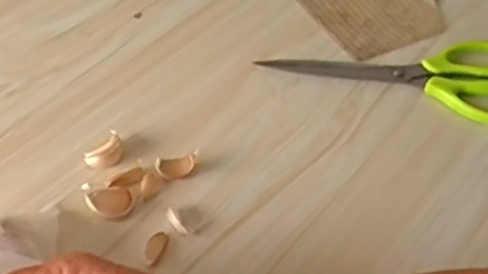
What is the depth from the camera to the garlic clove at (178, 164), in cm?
48.4
